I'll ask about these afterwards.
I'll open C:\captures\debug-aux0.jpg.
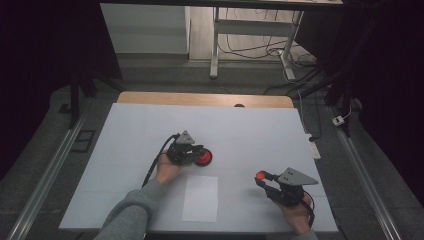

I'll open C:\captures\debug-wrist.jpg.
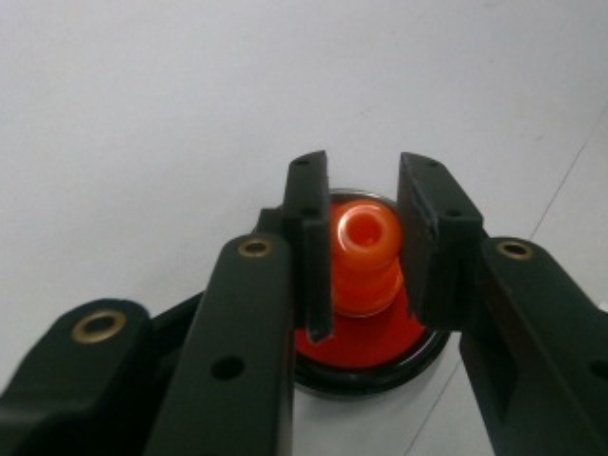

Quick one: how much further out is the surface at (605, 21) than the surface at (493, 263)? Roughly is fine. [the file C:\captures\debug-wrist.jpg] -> Approx. 17 centimeters
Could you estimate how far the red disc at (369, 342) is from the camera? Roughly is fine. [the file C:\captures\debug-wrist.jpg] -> Approx. 12 centimeters
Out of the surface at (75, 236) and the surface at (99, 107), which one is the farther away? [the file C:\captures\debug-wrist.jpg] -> The surface at (99, 107)
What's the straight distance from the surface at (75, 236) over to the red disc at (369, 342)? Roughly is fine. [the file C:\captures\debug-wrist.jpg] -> Approx. 10 centimeters
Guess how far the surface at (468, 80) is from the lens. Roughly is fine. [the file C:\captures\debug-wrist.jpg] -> Approx. 20 centimeters
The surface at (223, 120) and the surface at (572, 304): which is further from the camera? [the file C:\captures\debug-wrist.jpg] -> The surface at (223, 120)
